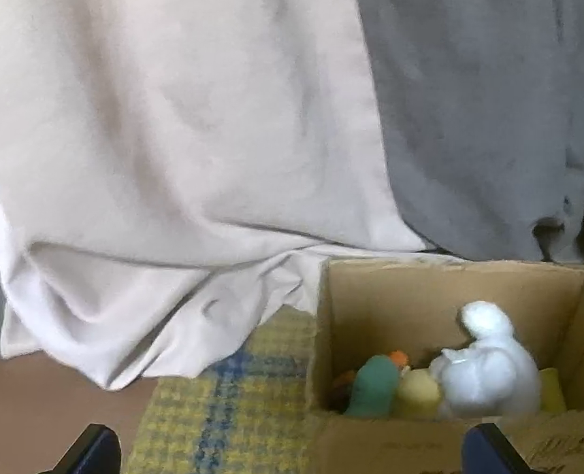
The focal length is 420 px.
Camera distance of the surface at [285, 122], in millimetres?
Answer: 352 millimetres.
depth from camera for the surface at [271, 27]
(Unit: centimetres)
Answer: 30.5 centimetres.
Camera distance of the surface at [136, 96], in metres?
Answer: 0.347 metres.
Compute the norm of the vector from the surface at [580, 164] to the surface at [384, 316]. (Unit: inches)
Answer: 10.5 inches.
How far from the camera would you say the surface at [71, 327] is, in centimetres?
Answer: 37.2 centimetres.
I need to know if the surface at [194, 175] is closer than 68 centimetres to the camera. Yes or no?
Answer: Yes.
